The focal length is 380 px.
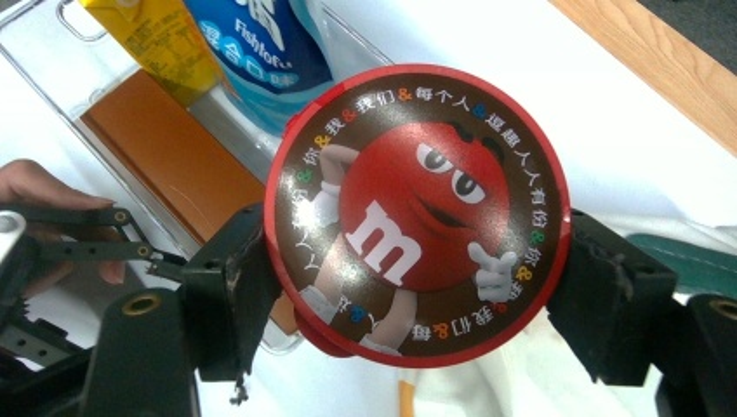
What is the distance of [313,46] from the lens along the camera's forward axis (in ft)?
0.532

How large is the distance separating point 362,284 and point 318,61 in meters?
0.128

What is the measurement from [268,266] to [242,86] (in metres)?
0.161

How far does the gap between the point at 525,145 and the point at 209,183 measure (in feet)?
0.601

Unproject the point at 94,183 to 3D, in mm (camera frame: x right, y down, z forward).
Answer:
(-203, -20, 280)

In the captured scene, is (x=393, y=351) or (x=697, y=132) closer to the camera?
(x=393, y=351)

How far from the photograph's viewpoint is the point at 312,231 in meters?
0.084

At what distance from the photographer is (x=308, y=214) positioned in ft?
0.275

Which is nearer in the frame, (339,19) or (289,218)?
(289,218)

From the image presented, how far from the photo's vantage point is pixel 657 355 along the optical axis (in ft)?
0.224

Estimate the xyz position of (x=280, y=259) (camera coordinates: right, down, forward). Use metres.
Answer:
(-0.019, 0.011, 0.083)

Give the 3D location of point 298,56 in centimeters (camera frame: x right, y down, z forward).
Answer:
(-3.0, -6.7, 16.3)

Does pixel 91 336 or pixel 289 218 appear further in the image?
pixel 91 336

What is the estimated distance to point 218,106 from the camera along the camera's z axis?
11.57 inches

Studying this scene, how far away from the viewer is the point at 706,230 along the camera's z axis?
0.176 m

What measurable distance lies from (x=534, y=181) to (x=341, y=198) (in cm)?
4.3

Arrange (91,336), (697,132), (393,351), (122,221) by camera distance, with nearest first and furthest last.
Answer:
1. (393,351)
2. (122,221)
3. (91,336)
4. (697,132)

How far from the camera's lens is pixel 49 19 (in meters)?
0.307

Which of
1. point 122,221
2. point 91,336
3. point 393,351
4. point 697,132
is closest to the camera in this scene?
point 393,351

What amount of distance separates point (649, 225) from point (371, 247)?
0.159 meters

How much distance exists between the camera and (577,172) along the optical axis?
28.4cm

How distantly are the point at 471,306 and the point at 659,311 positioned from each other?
0.033 metres

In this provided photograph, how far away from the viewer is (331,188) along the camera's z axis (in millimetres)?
84
